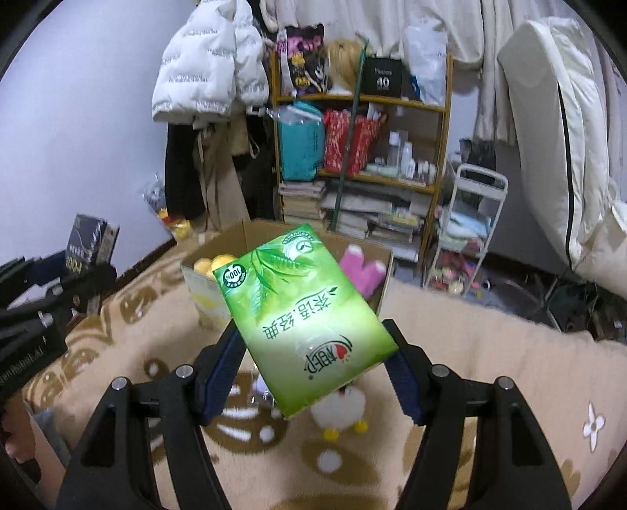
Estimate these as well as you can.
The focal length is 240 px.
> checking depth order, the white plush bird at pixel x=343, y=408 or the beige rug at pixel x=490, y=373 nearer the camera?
That would be the white plush bird.
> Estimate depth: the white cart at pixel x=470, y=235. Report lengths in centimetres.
I'd say 71.9 centimetres.
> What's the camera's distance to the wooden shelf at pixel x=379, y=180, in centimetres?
Somewhere near 88.7 centimetres.
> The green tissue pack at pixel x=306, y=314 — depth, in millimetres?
Around 92 millimetres.
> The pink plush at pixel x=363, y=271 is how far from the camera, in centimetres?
Somewhere near 31.1 centimetres.
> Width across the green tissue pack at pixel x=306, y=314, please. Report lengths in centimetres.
Best guess: 5.0 centimetres.
